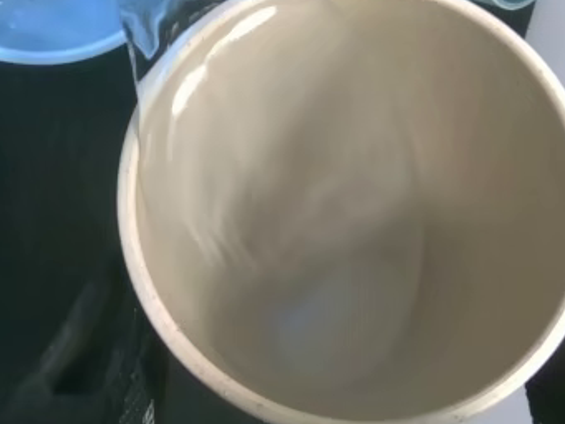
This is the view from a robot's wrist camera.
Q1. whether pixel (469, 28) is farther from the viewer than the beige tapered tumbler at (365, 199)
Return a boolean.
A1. false

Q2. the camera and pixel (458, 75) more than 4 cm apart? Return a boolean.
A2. true

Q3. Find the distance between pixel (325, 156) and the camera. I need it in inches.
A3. 5 in

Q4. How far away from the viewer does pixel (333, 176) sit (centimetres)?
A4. 12 cm

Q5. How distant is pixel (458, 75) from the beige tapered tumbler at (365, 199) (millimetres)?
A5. 33 mm

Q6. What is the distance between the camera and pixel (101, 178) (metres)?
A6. 0.25 m

